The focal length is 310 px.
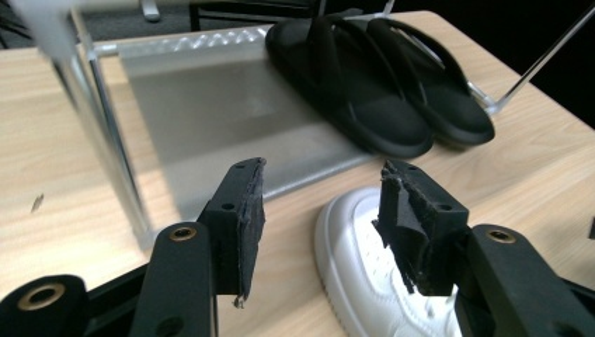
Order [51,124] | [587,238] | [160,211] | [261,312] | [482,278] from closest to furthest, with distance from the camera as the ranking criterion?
[482,278]
[261,312]
[160,211]
[51,124]
[587,238]

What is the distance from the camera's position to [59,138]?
0.929ft

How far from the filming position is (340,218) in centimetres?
22.6

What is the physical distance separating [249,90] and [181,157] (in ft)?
0.41

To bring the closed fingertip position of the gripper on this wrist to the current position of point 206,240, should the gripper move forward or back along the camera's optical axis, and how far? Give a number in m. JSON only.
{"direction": "back", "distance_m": 0.045}

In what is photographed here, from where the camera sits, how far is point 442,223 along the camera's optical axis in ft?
0.24

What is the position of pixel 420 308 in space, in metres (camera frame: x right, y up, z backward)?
(0.071, -0.080, -0.174)

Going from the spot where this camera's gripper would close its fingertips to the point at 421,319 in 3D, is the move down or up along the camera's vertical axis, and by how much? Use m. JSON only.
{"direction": "down", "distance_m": 0.077}

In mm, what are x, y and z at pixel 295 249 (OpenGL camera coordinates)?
(-2, -69, -262)

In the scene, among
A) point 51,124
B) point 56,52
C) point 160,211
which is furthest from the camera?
point 51,124

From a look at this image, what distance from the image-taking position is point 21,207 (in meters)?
0.24

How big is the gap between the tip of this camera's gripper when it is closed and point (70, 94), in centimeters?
11.3

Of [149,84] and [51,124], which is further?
[149,84]

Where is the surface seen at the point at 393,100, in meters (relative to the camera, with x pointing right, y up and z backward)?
(0.111, 0.079, -0.352)

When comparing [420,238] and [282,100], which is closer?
[420,238]

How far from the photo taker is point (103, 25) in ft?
4.48

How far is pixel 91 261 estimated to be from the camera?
0.743 feet

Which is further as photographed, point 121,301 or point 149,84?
point 149,84

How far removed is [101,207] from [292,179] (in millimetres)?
165

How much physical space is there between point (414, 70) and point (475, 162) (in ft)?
0.44

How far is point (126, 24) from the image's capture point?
4.614ft

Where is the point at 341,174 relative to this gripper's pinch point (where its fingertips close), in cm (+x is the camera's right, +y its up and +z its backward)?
(3.7, 0.1, -20.7)

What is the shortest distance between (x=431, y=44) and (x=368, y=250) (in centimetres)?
33.9

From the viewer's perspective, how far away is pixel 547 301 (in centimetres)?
5.1

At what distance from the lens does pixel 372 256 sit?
0.671ft

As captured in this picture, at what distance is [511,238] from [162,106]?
1.083 ft

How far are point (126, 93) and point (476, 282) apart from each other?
359 millimetres
